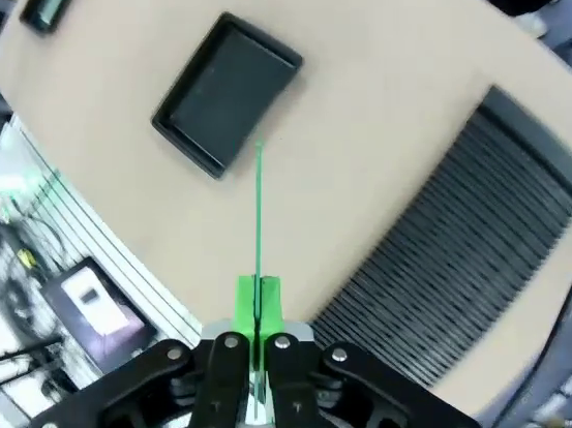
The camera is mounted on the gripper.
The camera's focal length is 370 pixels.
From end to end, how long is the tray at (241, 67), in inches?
7.5 inches.
